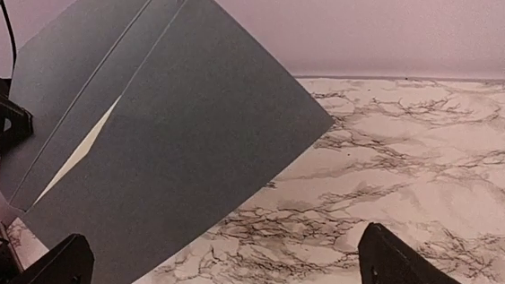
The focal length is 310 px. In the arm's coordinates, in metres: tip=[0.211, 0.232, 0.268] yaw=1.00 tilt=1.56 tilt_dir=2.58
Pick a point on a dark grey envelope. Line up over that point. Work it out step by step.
Dark grey envelope: at (210, 118)
Where the gripper would land: below the picture
Error right in the picture: about -0.001 m
Error up in the picture: about 0.073 m
Picture right, in the arm's axes = (cos(yaw), sin(yaw)) = (cos(1.00), sin(1.00)) = (0.540, 0.841)
Picture up, in the arm's axes = (-sin(yaw), cos(yaw)) = (-0.841, 0.540)
Move = error right * picture right + error up * picture up = -0.001 * (0.540, 0.841) + 0.073 * (-0.841, 0.540) = (-0.062, 0.039) m
New position = tip + move = (0.211, 0.232) + (-0.062, 0.039) = (0.149, 0.271) m
Distance to move = sqrt((-0.062)^2 + 0.039^2) = 0.073 m
Already lined up (within 0.02 m)? 0.073 >= 0.02, so no
